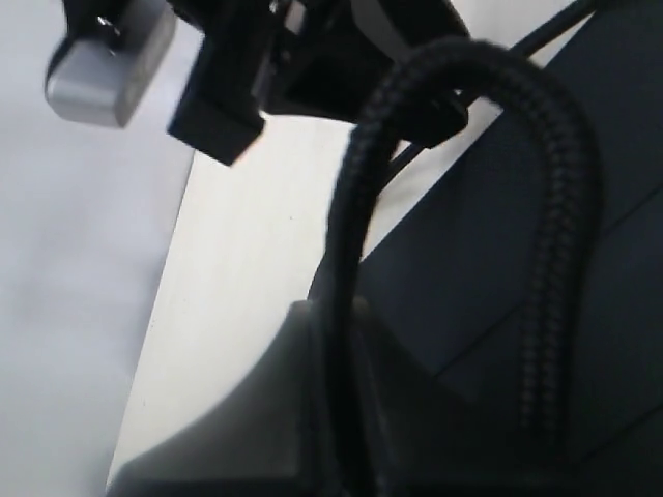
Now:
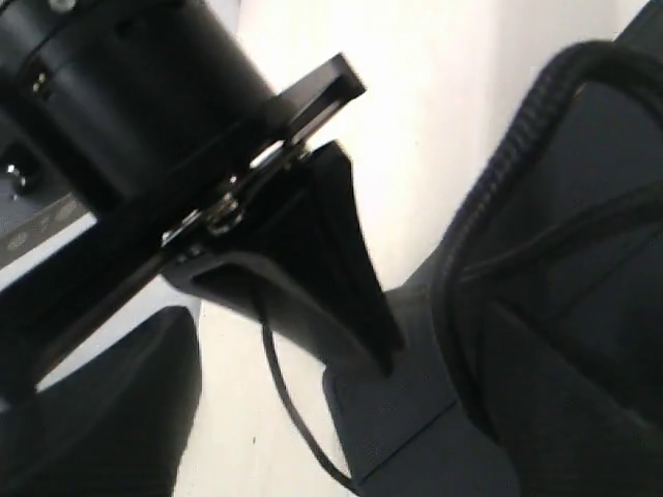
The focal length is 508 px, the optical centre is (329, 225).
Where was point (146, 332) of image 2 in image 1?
on the gripper
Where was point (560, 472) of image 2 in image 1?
on the gripper
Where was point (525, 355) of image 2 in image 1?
on the gripper
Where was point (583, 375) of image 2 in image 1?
on the gripper
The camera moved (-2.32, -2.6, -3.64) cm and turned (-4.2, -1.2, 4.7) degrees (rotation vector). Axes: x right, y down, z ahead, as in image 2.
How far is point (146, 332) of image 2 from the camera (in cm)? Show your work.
Match in image 1: it moves with the camera, so can't triangulate
Depth by eye ~ 10.1 cm
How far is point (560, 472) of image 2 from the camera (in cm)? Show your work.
Match in image 1: it moves with the camera, so can't triangulate
Depth by eye ~ 8.1 cm
